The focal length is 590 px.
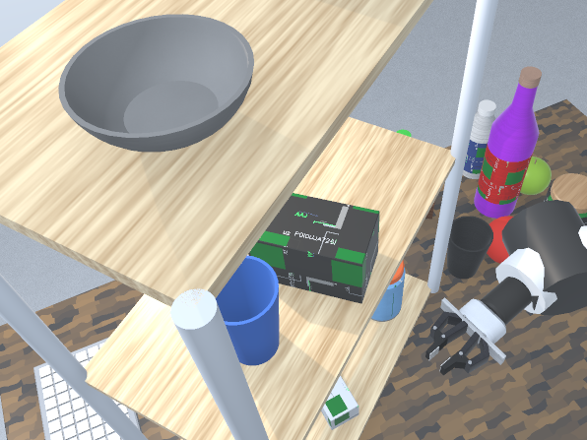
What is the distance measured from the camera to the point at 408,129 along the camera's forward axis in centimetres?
253.6

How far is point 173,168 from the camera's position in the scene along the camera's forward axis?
0.316 metres

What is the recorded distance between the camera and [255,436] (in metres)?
0.374

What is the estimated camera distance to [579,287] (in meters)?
0.725

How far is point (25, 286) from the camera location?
7.221 feet

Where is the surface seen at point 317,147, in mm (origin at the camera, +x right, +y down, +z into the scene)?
(13, -40, 321)

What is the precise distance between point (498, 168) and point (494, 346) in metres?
0.374

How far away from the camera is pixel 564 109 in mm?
1228

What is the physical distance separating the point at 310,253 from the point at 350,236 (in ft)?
0.140

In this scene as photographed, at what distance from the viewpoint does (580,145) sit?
1162 millimetres

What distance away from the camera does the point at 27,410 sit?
924 mm

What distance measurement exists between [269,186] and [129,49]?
4.92 inches

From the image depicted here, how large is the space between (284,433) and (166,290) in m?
0.319

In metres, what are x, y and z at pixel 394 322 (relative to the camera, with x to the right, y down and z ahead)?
(0.164, 0.166, 0.945)

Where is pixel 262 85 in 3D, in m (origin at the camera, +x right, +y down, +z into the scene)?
(-0.018, -0.080, 0.352)

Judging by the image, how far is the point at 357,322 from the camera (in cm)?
60.1
